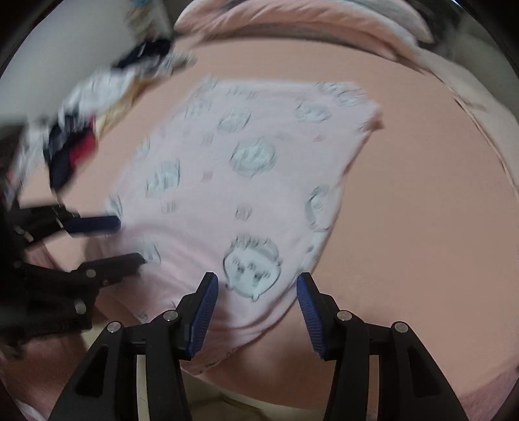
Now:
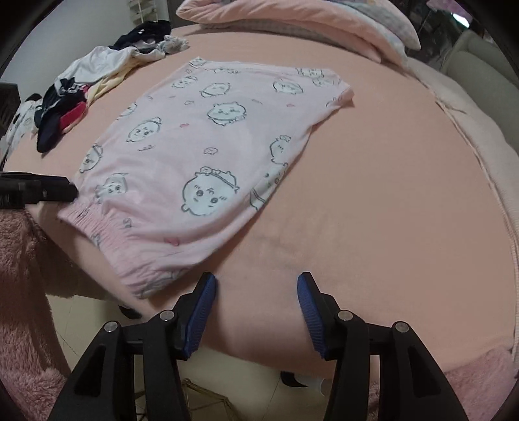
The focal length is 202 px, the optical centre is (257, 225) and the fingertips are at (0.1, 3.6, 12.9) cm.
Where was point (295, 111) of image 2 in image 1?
[325, 147]
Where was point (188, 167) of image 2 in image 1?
[223, 235]
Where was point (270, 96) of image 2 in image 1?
[295, 127]
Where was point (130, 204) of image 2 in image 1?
[171, 280]
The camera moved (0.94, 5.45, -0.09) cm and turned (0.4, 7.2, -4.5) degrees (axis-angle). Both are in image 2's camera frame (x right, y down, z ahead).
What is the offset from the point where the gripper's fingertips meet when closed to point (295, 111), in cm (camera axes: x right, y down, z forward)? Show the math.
Same point in image 1: (325, 147)
Lens distortion: too large to triangulate
Depth: about 19.6 cm
Right of the camera: about 4.2 cm
Down from the camera: about -12.7 cm
Offset = (right, down, depth) - fingertips = (4.2, -12.7, 19.6) - (0.1, 3.6, 12.9) = (4.1, -16.3, 6.7) cm
Between the fingers? no
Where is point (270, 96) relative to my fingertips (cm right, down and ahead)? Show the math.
Same point in image 1: (295, 127)
Lens distortion: too large to triangulate
Depth: about 21.4 cm
Right of the camera: about 1.6 cm
Down from the camera: about -16.1 cm
Offset = (right, down, depth) - fingertips = (1.6, -16.1, 21.4) - (0.1, 3.6, 12.9) = (1.5, -19.7, 8.5) cm
Between the fingers? no
